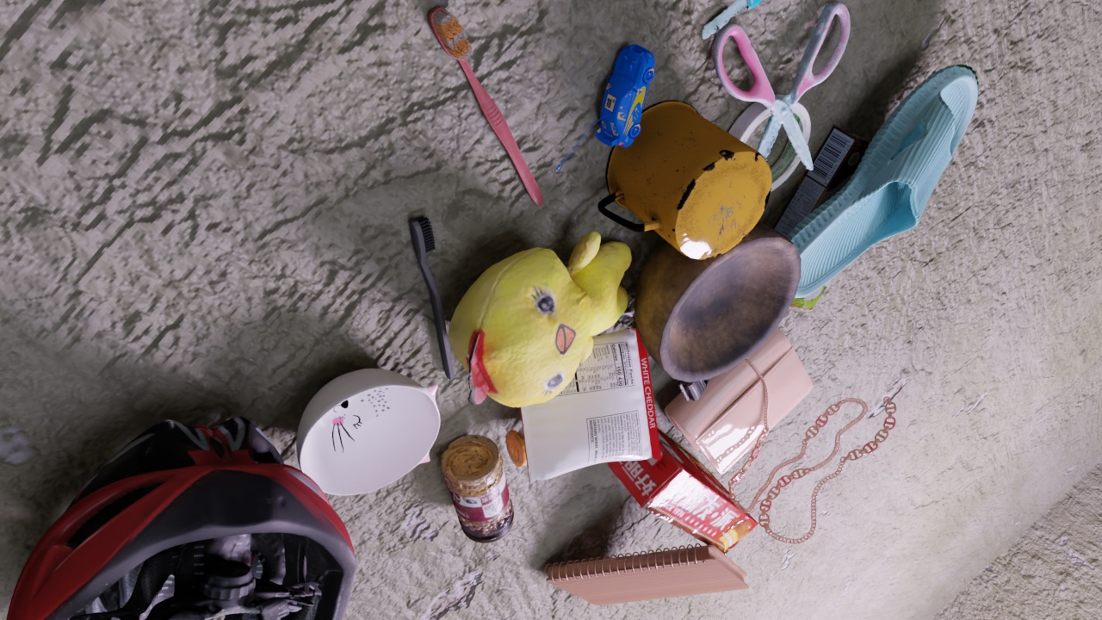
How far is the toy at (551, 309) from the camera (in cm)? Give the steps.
Opposite edges: (599, 234), (470, 401)
True span ≈ 17.4 cm
Apparent span = sqrt((599 - 470)^2 + (401 - 234)^2) = 211 px
Focal length ≈ 790 px
Depth = focal length * true span / apparent span = 790 * 17.4 / 211 = 65.1 cm
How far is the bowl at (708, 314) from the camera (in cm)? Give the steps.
Opposite edges: (635, 299), (794, 298)
True span ≈ 14.6 cm
Apparent span = sqrt((794 - 635)^2 + (299 - 298)^2) = 159 px
Depth = focal length * true span / apparent span = 790 * 14.6 / 159 = 72.5 cm
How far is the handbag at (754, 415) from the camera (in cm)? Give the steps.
Opposite edges: (900, 387), (781, 542)
True span ≈ 20.9 cm
Apparent span = sqrt((900 - 781)^2 + (542 - 387)^2) = 195 px
Depth = focal length * true span / apparent span = 790 * 20.9 / 195 = 84.7 cm
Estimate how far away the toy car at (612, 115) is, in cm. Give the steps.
Opposite edges: (626, 45), (558, 171)
True span ≈ 10.6 cm
Apparent span = sqrt((626 - 558)^2 + (171 - 45)^2) = 143 px
Depth = focal length * true span / apparent span = 790 * 10.6 / 143 = 58.6 cm
